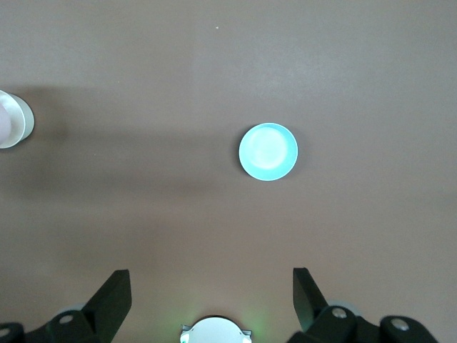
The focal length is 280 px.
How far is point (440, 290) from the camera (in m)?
0.680
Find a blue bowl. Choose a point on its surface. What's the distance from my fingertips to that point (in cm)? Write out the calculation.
Where the fingertips would meet: at (212, 273), depth ≈ 16.4 cm
Blue bowl: at (268, 151), depth ≈ 59.9 cm
Ahead = object depth - fingertip depth = 59.9 - 16.4 = 43.5 cm
Right of the fingertips ≈ 9.3 cm
Down from the fingertips ≈ -10.5 cm
Straight-line distance = √(ahead² + right² + down²) = √(43.5² + 9.3² + (-10.5)²) = 45.7 cm
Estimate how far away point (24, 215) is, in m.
0.659
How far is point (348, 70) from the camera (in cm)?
55.8
